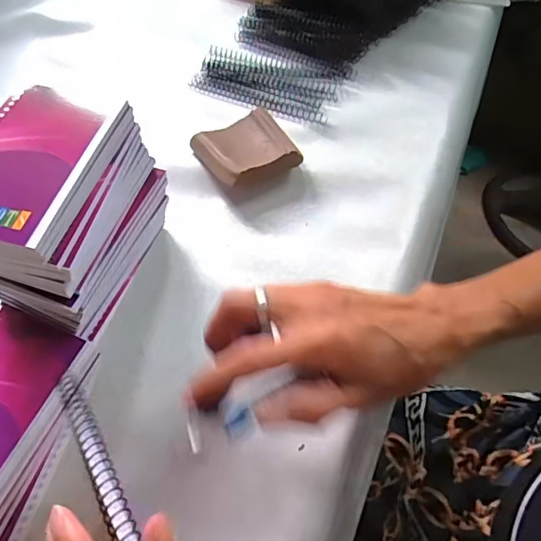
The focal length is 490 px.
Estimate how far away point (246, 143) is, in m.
0.468
